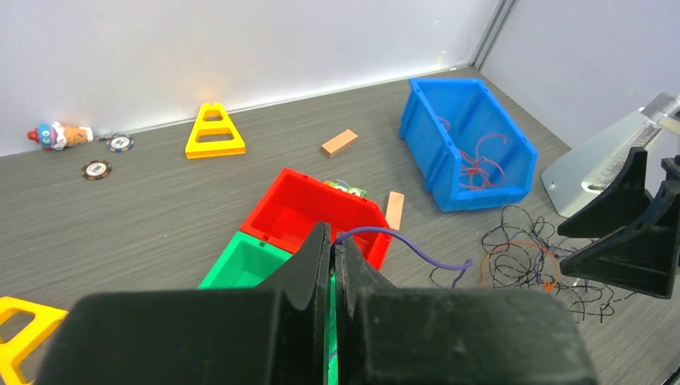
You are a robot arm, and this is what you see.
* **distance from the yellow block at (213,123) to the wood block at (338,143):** 9 inches
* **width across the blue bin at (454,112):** 8 inches
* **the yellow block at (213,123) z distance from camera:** 24 inches
